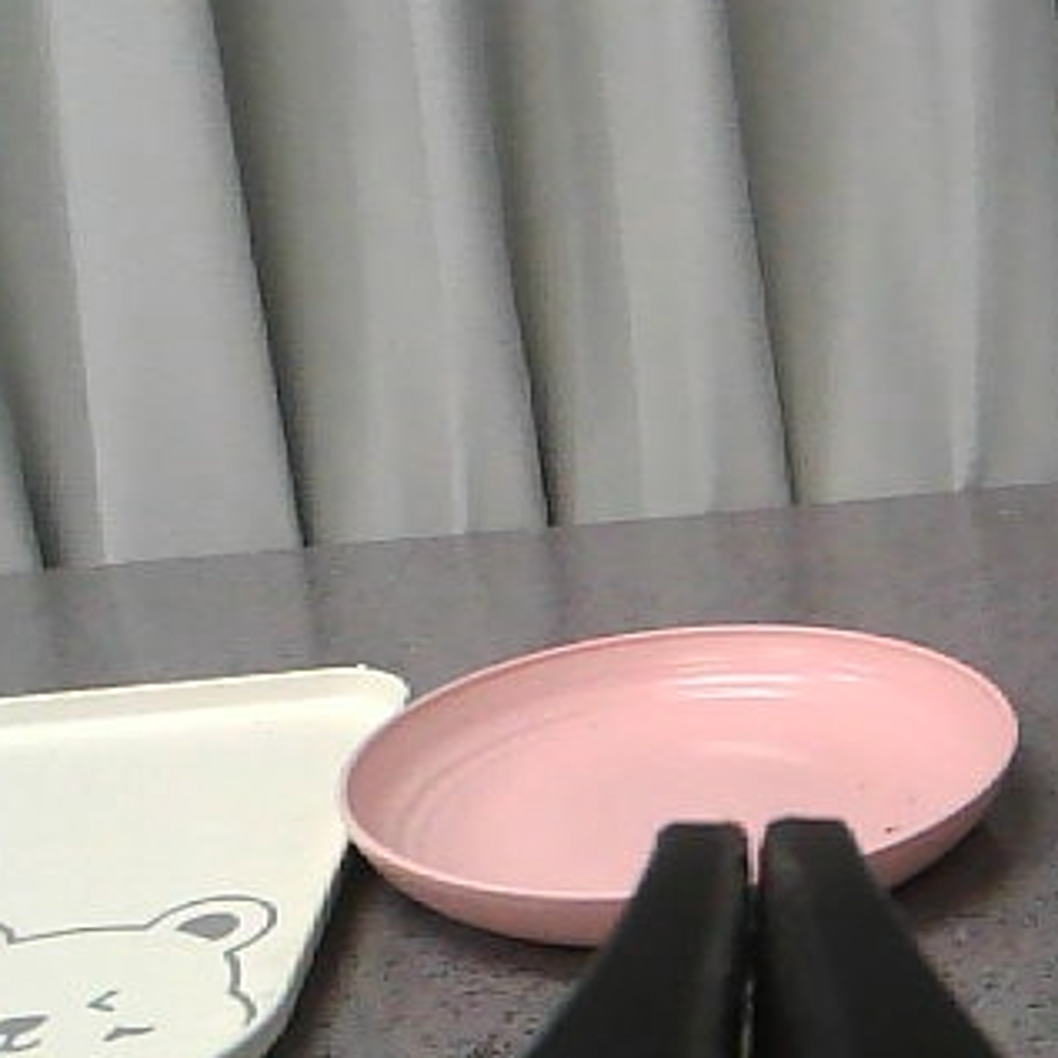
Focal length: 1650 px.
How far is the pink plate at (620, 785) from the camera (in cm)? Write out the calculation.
Actual span ~ 19.1 cm
Edges: (354, 839), (1008, 708)
Span in the image = sqrt((1008 - 354)**2 + (839 - 708)**2) = 667 px
Distance = focal length * actual span / span in the image = 1650 * 19.1 / 667 = 47.2 cm
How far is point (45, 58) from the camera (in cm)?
79.4
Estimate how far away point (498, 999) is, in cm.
40.4
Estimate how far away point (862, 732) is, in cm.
52.7
